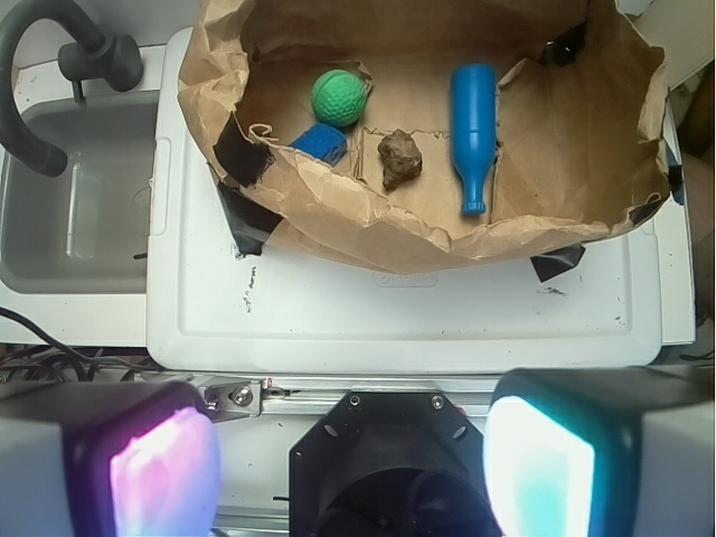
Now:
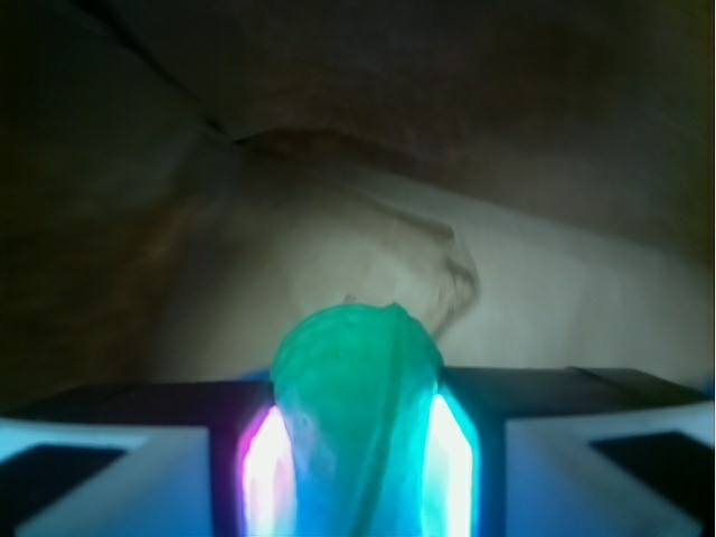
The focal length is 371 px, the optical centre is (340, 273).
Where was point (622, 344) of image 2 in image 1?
[430, 77]
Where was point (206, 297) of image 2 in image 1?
[269, 118]
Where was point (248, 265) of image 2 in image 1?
[282, 100]
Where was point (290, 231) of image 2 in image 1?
[294, 80]
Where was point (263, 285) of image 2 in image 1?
[292, 105]
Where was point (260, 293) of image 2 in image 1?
[292, 108]
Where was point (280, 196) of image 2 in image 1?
[284, 68]
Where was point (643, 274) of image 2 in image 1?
[429, 52]
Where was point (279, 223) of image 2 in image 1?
[288, 79]
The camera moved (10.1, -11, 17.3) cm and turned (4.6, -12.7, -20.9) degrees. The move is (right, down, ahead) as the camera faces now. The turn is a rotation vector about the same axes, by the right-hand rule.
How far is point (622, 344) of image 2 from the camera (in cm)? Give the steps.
Same point in image 1: (430, 77)
Lens distortion: too large to triangulate
Depth ≈ 10.4 cm
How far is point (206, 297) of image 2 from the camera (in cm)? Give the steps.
Same point in image 1: (269, 118)
Lens distortion: small
Without the rotation = (269, 118) rotated by (-4.6, 12.7, 20.9) degrees = (404, 152)
Parallax in x = 404 - 206 = 198 px
Pixels from centre = 404 - 340 = 64 px
Depth = (focal length * move right - pixels from centre * move ahead) / parallax = (371 * 10.1 - 64 * 17.3) / 198 = (3747.1 - 1107.2) / 198 = 2639.9 / 198 = 13.3 cm
